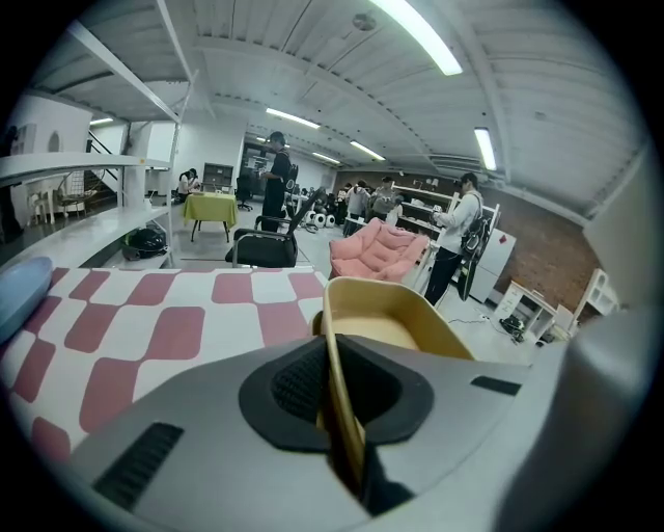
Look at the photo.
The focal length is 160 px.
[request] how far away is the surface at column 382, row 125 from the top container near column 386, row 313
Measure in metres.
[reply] 4.245 m
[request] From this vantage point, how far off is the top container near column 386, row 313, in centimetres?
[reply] 16.5 cm
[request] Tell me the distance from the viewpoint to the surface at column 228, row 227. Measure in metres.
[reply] 2.010 m
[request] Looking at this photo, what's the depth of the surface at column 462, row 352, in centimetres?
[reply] 10.9 cm
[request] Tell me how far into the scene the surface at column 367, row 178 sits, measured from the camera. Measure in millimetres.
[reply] 5185 mm
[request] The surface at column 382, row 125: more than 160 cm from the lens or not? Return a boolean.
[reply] true
